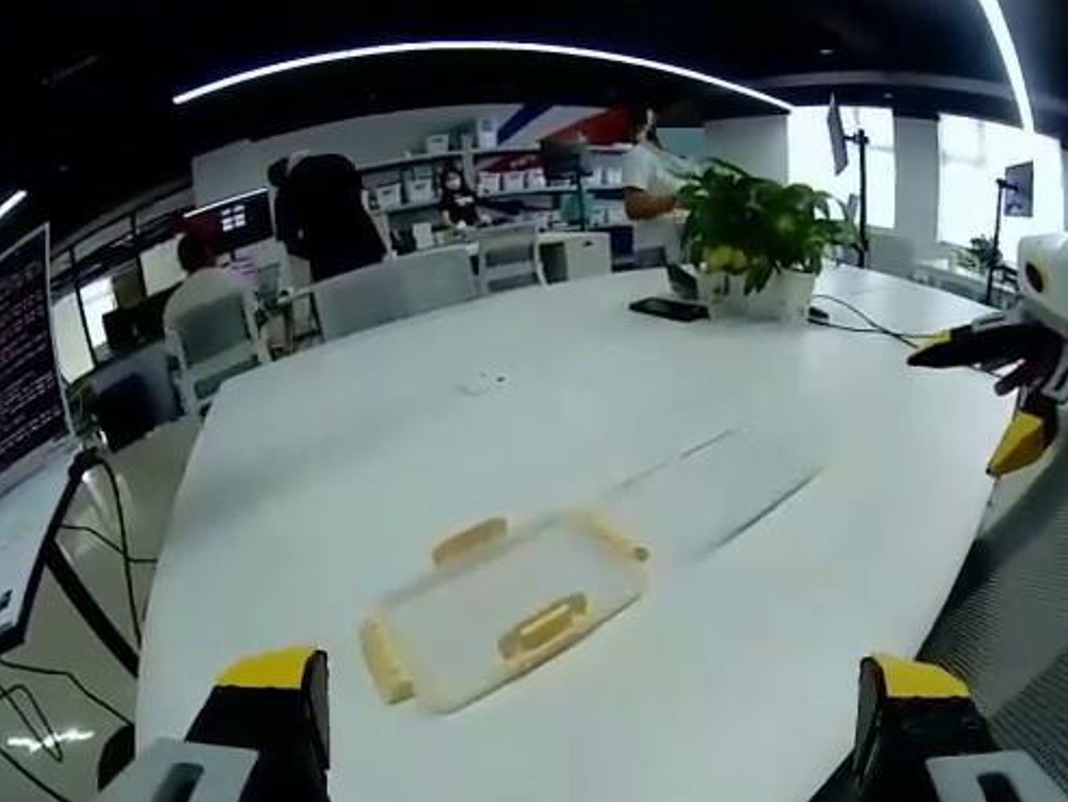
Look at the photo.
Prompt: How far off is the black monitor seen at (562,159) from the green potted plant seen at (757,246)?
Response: ~4.284 meters

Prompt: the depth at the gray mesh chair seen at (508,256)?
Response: ~3.267 meters

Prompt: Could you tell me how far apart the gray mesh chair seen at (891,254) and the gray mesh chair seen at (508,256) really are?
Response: ~3.027 meters

